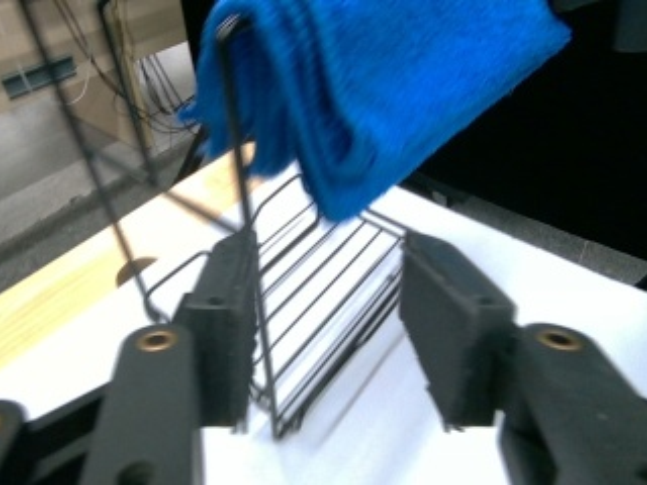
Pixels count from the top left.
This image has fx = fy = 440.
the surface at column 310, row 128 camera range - 0.117 m
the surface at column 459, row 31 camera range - 0.152 m
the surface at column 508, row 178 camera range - 1.265 m
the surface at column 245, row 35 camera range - 0.114 m
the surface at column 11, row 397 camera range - 0.293 m
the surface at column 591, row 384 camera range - 0.059 m
